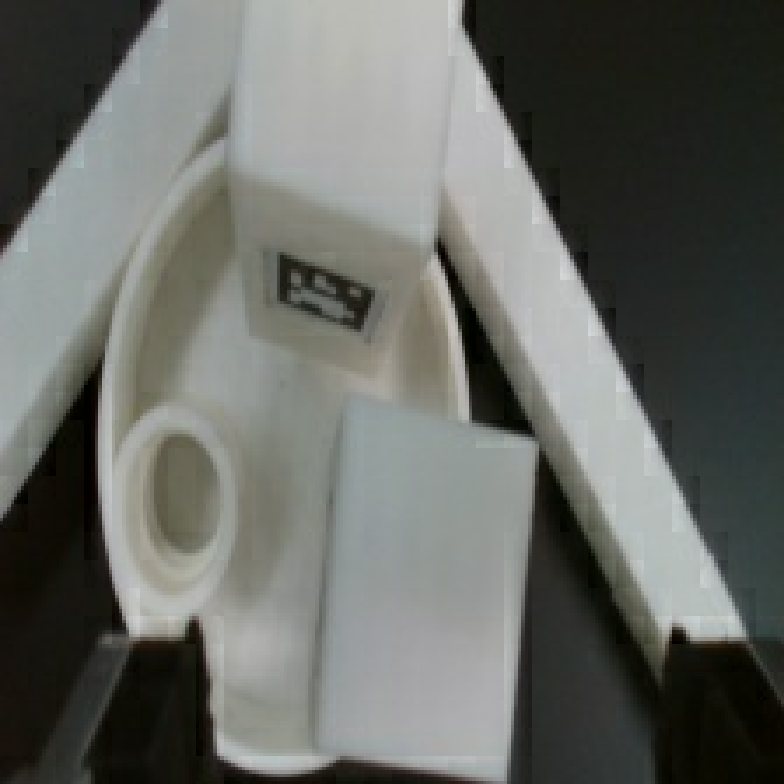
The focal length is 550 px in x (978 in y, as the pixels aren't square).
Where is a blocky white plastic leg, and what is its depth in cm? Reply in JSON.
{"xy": [428, 554], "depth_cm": 9.5}
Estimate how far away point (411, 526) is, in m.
0.09
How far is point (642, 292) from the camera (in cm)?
19.8
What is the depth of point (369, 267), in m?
0.10
